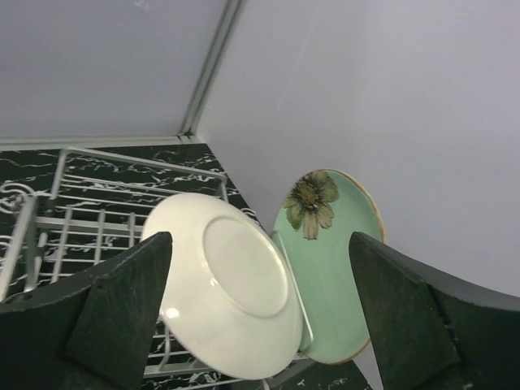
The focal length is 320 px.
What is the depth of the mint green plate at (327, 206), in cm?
32.0
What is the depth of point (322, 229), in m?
0.359
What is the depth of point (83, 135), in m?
0.739
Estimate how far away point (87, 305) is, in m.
0.079
